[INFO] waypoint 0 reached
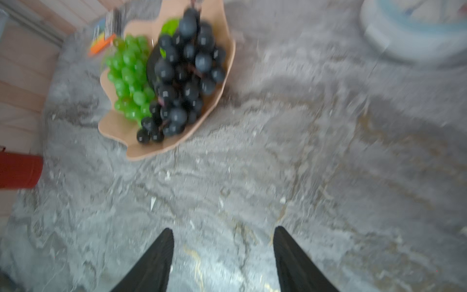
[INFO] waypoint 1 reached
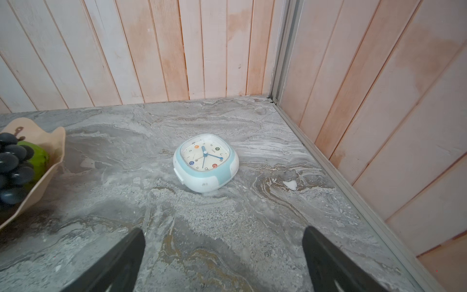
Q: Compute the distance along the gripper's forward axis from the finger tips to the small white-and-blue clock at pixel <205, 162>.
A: around 153 millimetres
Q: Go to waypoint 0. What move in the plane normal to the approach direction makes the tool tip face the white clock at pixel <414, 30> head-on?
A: right: 178 millimetres, up: 108 millimetres
